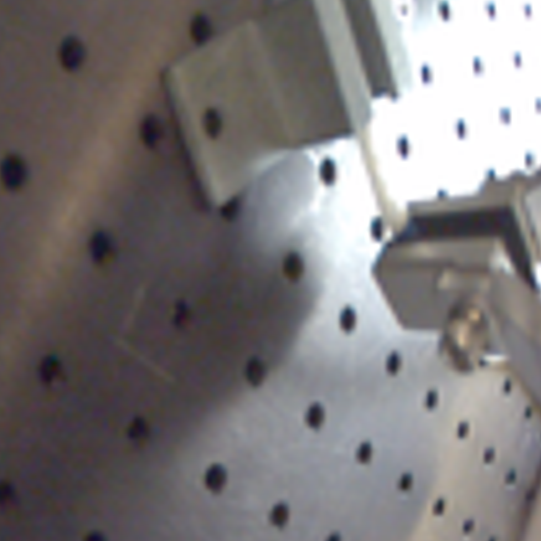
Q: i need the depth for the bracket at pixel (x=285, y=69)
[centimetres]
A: Close to 13.3 cm.
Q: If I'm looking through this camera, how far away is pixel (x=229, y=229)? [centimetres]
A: The depth is 13.8 cm.
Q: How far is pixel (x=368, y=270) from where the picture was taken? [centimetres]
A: The depth is 16.6 cm.
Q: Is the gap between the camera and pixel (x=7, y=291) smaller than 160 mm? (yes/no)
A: yes
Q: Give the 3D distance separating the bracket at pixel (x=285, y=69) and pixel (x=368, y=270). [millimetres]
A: About 57 mm.
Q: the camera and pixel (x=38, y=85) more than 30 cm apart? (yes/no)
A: no
